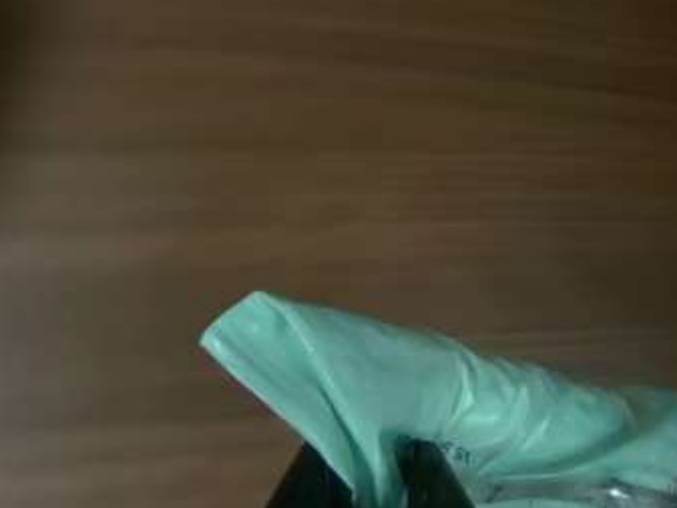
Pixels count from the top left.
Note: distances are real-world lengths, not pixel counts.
How far off is the spot at 294,266 from the spot at 228,137? Round it. Reply in plain English.
Answer: My estimate is 5 cm.
I'd like the distance from the camera to the spot at 213,268. Round it. Reply in plain English.
Answer: Roughly 24 cm from the viewpoint.
Is the spot at 35,384 or the spot at 603,280 the nearer one? Reply in plain English.
Answer: The spot at 35,384 is in front.
i need the depth for the spot at 228,137
Round it. Reply in plain English.
Answer: It's roughly 24 cm from the lens.
What distance is the spot at 294,266 from the camera at? Round it. Reply in plain English.
Answer: Roughly 24 cm.
If I'm looking through this camera, how far away is the spot at 139,71? Round it. Reply in plain English.
Answer: Looks like 24 cm.
How far is the spot at 539,288 from me, looking through this camera? Round it. Reply in plain English.
Answer: Roughly 26 cm from the viewpoint.
What's the distance between the spot at 539,288 and the spot at 213,268? Round it. Reply in plain English.
Answer: Close to 13 cm.
